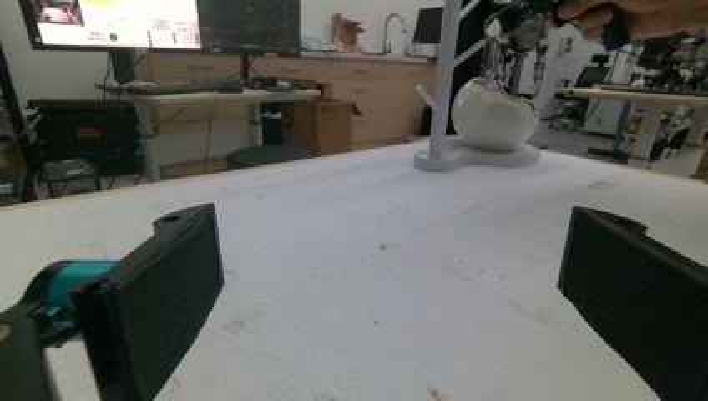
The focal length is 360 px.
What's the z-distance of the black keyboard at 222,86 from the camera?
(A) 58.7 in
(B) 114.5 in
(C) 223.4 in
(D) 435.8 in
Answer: A
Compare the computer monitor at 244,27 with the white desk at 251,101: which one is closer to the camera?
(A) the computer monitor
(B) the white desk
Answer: B
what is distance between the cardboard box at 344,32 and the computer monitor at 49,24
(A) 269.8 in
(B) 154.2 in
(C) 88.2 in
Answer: C
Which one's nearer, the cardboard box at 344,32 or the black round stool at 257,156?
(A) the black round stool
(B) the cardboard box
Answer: A
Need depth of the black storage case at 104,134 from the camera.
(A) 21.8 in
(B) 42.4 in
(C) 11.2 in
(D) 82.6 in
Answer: D
